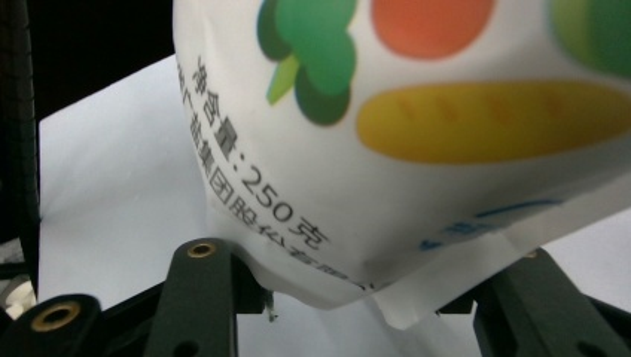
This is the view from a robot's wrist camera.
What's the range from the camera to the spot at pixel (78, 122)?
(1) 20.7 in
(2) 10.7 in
(2) 10.7 in
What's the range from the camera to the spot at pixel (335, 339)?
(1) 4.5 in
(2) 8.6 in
(1) 4.5 in
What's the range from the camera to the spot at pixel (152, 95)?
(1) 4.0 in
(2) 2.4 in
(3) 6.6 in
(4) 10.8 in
(4) 10.8 in
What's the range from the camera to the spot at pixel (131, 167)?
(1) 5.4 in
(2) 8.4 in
(2) 8.4 in
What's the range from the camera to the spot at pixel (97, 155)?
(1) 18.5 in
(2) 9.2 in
(2) 9.2 in
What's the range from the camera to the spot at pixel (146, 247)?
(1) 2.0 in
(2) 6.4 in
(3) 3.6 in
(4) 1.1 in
(2) 6.4 in
